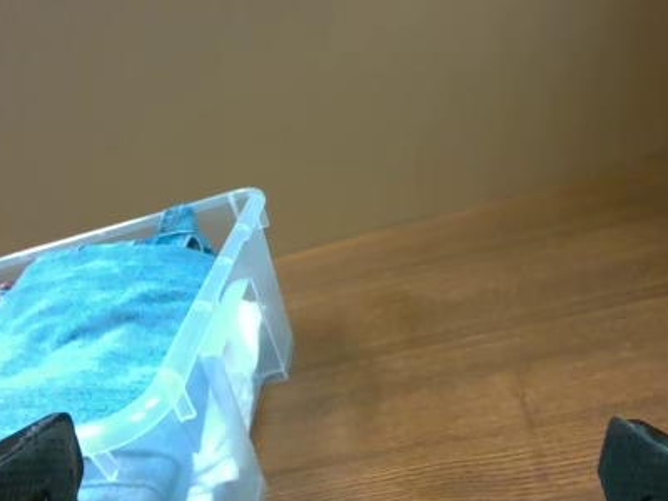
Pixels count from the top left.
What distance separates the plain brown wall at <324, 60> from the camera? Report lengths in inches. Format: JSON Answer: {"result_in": 21.4}
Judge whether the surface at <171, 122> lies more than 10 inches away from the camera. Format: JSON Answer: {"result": true}
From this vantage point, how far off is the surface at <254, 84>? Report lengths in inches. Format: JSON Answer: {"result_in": 21.9}
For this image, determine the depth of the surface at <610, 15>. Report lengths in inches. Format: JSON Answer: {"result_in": 20.4}
